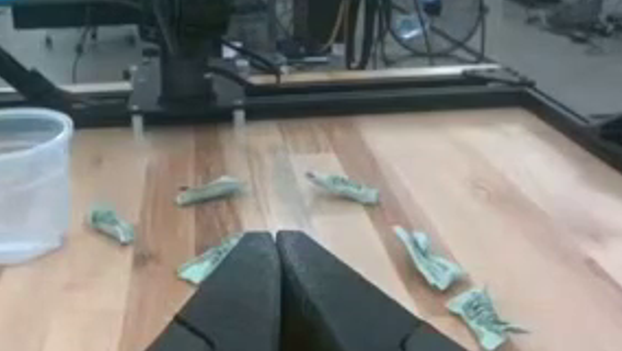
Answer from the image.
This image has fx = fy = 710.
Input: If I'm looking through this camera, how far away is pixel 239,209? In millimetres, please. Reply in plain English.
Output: The depth of pixel 239,209 is 559 mm.
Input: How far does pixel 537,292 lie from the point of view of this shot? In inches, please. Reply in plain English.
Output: Measured from the camera, pixel 537,292 is 18.2 in away.
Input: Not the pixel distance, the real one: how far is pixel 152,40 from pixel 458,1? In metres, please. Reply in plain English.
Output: A straight line from pixel 152,40 to pixel 458,1 would be 3.485 m long.
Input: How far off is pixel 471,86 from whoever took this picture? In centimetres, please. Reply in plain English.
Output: The camera is separated from pixel 471,86 by 83.3 cm.
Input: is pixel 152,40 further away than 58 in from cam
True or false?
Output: False.
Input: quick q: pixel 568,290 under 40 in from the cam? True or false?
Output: True.
